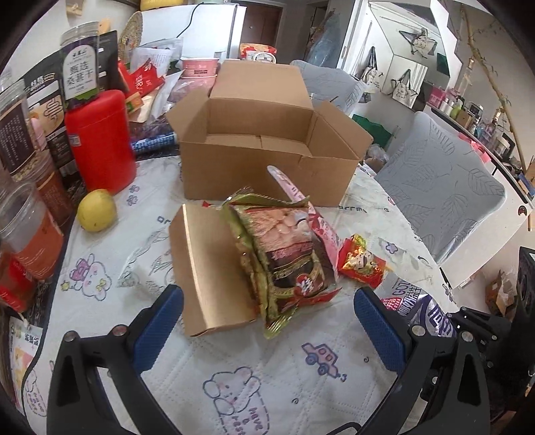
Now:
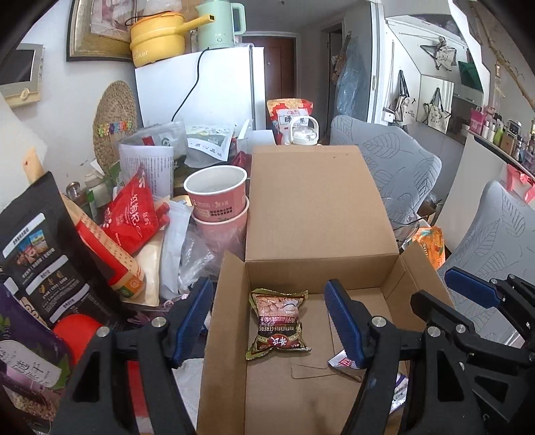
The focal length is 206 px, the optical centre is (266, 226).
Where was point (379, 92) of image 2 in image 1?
[347, 61]
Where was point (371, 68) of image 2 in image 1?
[344, 39]
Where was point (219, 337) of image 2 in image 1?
[190, 101]
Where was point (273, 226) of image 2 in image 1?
[229, 87]
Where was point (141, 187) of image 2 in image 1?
[147, 70]
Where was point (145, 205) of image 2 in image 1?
[149, 76]
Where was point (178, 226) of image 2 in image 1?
[172, 80]
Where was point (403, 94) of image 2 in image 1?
[370, 66]
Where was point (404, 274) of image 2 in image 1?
[317, 120]
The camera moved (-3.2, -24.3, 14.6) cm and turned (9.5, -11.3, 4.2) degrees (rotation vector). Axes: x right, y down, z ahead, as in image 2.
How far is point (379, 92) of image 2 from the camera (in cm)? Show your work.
In image 1: (347, 61)
Lens distortion: too large to triangulate
Depth ≈ 125.1 cm
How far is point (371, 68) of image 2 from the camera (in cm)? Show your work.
In image 1: (344, 39)
Lens distortion: too large to triangulate
Depth ≈ 115.3 cm
